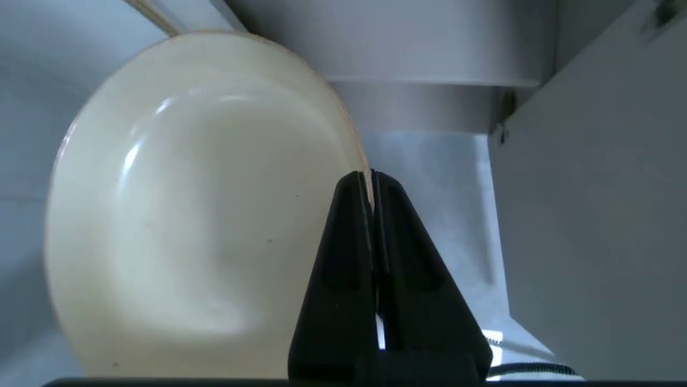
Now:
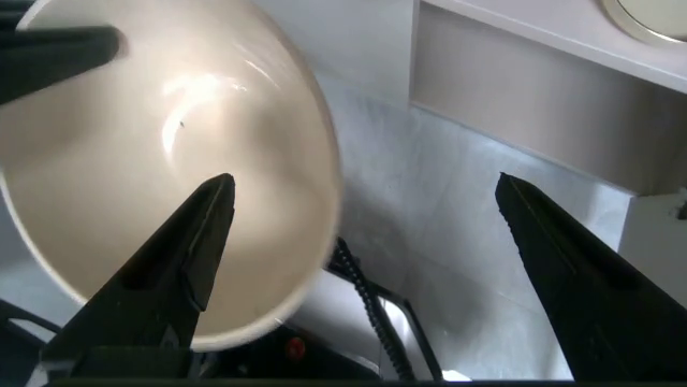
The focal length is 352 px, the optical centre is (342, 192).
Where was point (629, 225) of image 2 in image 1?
[491, 156]
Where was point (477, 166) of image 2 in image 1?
[383, 151]
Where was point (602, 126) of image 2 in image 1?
[448, 93]
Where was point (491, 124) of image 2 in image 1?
[372, 120]
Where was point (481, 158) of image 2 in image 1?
[384, 144]
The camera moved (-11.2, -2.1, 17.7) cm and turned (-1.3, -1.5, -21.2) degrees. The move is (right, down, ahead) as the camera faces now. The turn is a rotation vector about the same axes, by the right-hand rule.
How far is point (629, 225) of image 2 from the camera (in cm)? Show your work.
In image 1: (491, 156)
Lens distortion: small
With the camera's turn undone = (491, 156) rotated by (1.3, 1.5, 21.2) degrees = (506, 206)
Disparity in x = 506 - 629 = -123 px
Pixels from centre = 506 - 342 = 164 px
Depth = (focal length * move right - pixels from centre * move ahead) / disparity = (352 * (-11.2) - 164 * 17.7) / (-123) = (-3942.4 - 2902.8) / (-123) = -6845.2 / (-123) = 55.7 cm
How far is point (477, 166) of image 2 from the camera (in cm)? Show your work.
In image 1: (383, 151)
Lens distortion: small
With the camera's turn undone = (383, 151) rotated by (1.3, 1.5, 21.2) degrees = (406, 162)
Disparity in x = 406 - 477 = -71 px
Pixels from centre = 406 - 342 = 64 px
Depth = (focal length * move right - pixels from centre * move ahead) / disparity = (352 * (-11.2) - 64 * 17.7) / (-71) = (-3942.4 - 1132.8) / (-71) = -5075.2 / (-71) = 71.5 cm
